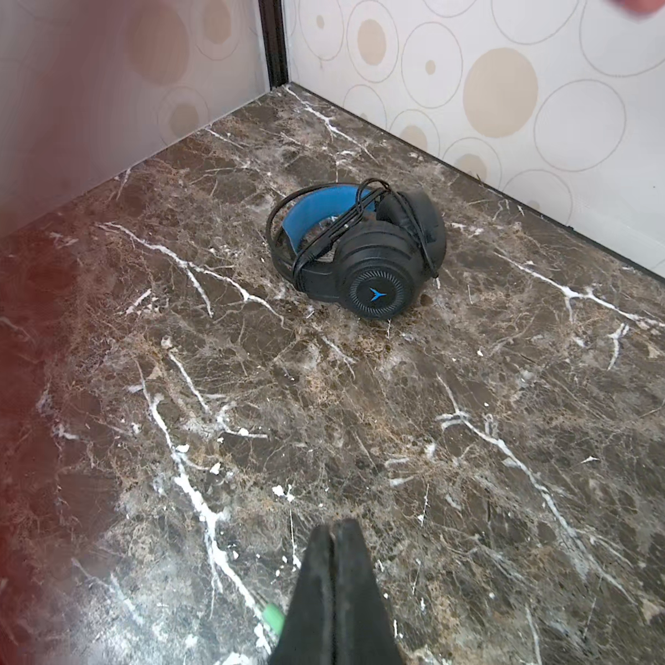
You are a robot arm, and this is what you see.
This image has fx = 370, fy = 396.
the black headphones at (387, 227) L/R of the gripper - right
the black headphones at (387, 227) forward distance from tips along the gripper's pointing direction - 31.6 cm
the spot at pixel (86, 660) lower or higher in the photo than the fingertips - lower
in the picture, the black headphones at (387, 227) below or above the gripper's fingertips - above
